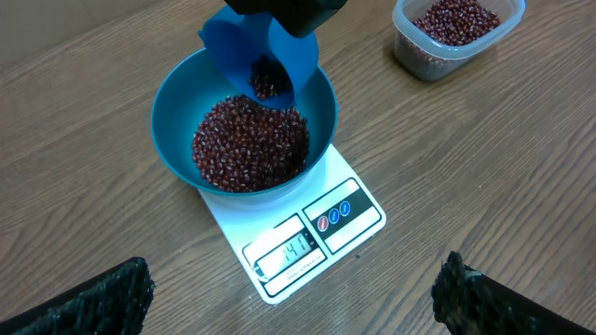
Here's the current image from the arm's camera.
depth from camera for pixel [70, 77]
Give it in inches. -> Depth: 16.3 in.
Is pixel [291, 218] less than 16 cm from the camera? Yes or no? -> No.
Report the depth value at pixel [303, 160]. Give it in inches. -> Its depth is about 12.2 in.
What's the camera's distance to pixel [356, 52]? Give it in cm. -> That's 43.6 cm.
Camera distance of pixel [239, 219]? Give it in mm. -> It's roughly 311 mm from the lens.
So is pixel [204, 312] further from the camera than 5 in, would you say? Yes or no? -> Yes.
